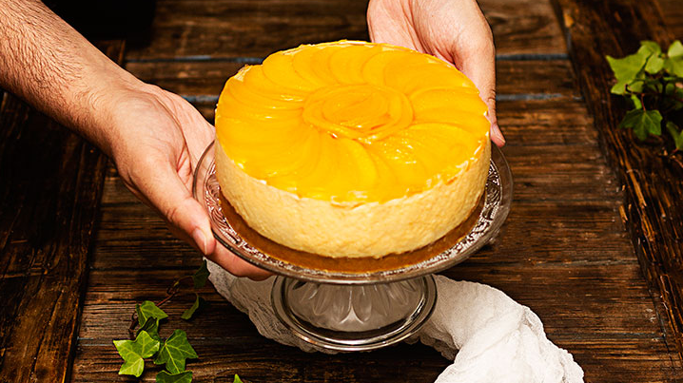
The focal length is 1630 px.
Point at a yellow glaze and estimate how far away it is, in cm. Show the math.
Location: (350, 123)
Endpoints: (216, 118), (487, 125)
Apparent size = sqrt((487 - 216)**2 + (125 - 118)**2) = 271 px
Real size ~ 20.2 cm
Depth = focal length * real size / apparent size = 1630 * 20.2 / 271 = 121.5 cm
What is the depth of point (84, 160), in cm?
144.9
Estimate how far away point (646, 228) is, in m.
1.374
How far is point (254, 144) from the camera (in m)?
1.201
